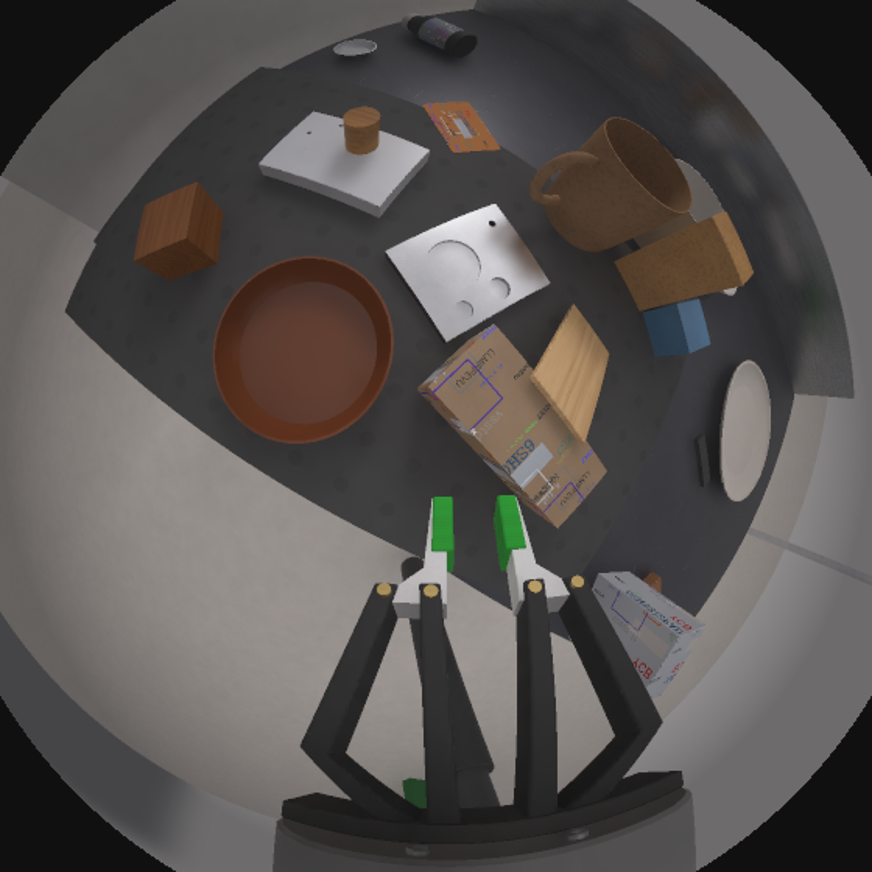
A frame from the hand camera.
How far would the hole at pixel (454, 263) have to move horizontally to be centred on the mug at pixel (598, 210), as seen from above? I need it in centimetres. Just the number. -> 16.0
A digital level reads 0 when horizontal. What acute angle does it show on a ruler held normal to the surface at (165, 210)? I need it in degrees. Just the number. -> 90
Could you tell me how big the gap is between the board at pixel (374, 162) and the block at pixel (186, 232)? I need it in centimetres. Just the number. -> 5.0
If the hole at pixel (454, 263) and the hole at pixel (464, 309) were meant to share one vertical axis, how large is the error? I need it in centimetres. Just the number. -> 3.9
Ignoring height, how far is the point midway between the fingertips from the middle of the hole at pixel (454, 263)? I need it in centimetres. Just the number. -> 15.5
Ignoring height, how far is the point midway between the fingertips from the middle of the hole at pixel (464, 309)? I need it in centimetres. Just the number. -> 11.8
